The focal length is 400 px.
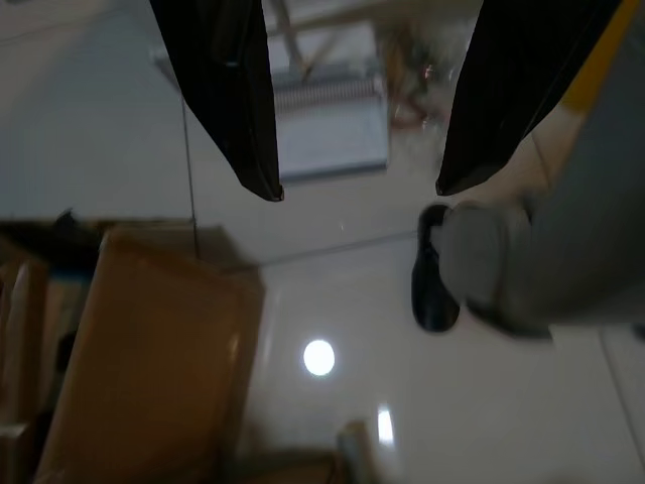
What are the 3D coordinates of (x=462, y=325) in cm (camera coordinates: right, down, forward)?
(20.7, 11.4, 59.4)

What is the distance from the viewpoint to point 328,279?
0.636 metres

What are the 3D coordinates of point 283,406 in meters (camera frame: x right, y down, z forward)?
(-0.060, 0.242, 0.612)

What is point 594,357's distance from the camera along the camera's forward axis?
0.582 m

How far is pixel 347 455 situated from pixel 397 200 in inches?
15.29

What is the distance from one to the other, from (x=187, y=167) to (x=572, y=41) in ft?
2.285

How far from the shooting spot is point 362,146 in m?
0.634

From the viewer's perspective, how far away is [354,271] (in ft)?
2.071

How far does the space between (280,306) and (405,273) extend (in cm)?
20.4

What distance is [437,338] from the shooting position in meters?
0.596

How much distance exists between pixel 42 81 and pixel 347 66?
696 mm

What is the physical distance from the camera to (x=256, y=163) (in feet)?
0.280

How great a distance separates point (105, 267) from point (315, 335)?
0.341 m

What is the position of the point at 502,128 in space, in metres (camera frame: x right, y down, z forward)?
(0.035, -0.023, 0.077)

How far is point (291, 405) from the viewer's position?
610mm

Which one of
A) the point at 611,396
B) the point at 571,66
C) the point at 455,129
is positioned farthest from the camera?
the point at 611,396

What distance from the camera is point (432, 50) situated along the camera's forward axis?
2.159ft

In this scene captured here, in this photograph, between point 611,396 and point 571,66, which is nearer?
point 571,66

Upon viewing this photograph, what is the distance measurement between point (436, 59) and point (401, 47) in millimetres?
64

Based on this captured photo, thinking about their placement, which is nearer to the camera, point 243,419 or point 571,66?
point 571,66

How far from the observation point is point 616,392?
22.47 inches

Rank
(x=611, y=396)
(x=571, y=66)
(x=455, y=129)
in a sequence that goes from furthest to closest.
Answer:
(x=611, y=396)
(x=455, y=129)
(x=571, y=66)
